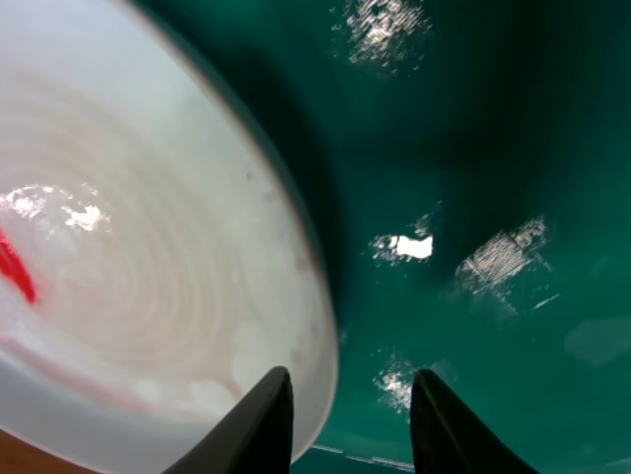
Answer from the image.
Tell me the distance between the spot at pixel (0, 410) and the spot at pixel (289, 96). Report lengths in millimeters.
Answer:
183 millimeters
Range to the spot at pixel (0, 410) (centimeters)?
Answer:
19 centimeters
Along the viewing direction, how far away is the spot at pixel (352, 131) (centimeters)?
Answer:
10 centimeters
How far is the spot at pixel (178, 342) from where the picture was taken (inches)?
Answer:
6 inches
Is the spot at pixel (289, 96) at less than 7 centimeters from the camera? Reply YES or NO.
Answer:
NO
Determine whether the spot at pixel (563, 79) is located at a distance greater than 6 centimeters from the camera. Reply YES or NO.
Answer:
YES
